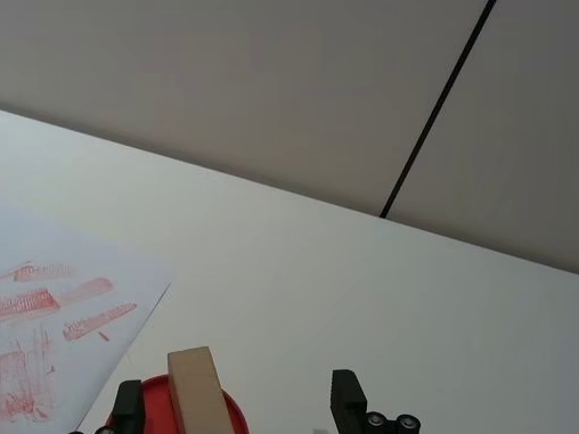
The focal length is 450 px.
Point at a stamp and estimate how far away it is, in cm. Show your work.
Position in the image: (200, 411)
Endpoints: (177, 419), (227, 407)
Span in the image = sqrt((227 - 177)^2 + (419 - 407)^2) = 51 px
True span: about 1.9 cm
Depth = focal length * true span / span in the image = 450 * 1.9 / 51 = 16.8 cm
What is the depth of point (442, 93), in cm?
27.3
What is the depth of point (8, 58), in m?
0.345
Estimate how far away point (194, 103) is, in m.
0.326
